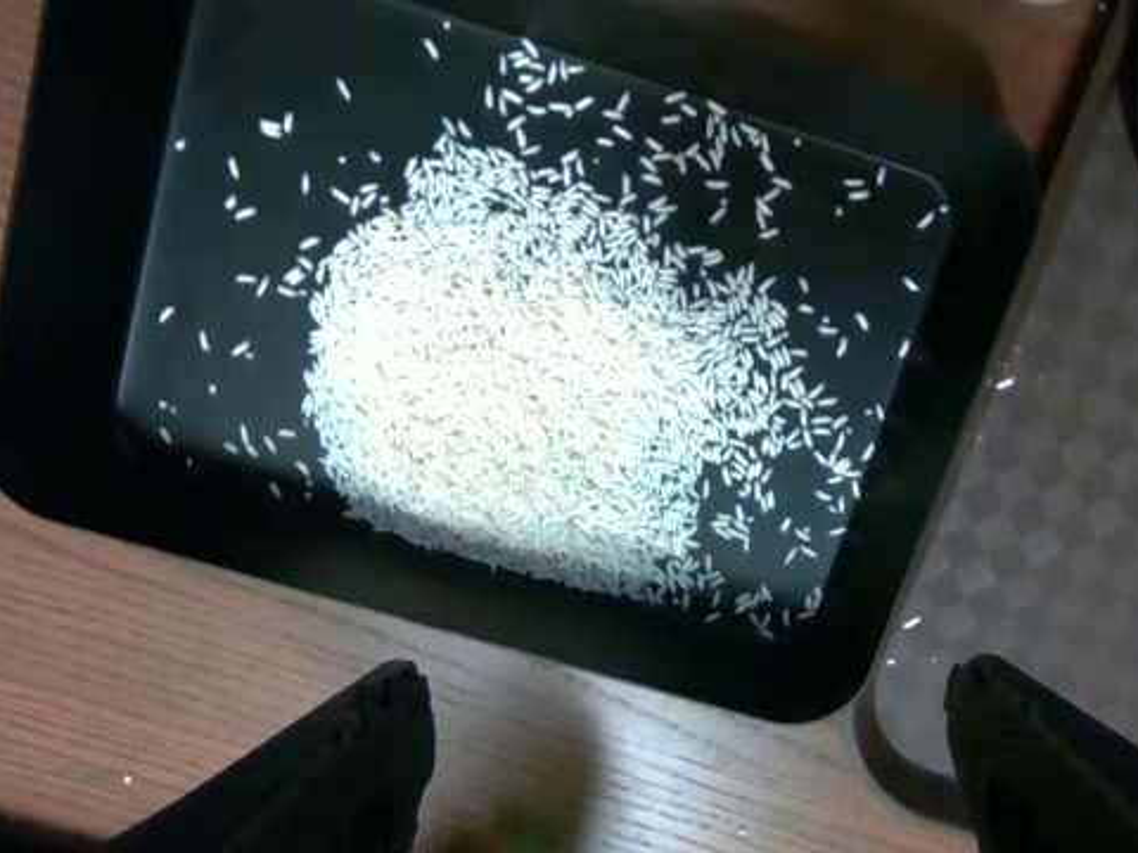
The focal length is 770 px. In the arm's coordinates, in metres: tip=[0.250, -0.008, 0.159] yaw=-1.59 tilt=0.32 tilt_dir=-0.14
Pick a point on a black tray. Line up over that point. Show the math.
Black tray: at (79, 463)
Where the gripper would land: (661, 457)
Offset right in the image ≈ -0.185 m
Offset up in the image ≈ -0.001 m
Image right, in the arm's axes = (cos(yaw), sin(yaw)) = (cos(-1.59), sin(-1.59)) = (-0.019, -1.000)
Image up, in the arm's axes = (-sin(yaw), cos(yaw)) = (1.000, -0.019)
Move = offset right × image right + offset up × image up = -0.185 × (-0.019, -1.000) + (-0.001) × (1.000, -0.019) = (0.003, 0.185) m
New position = tip + move = (0.250, -0.008) + (0.003, 0.185) = (0.253, 0.177) m
Distance to move = √(0.003² + 0.185²) = 0.185 m
Already lined up (within 0.02 m)? 0.185 ≥ 0.02, so no
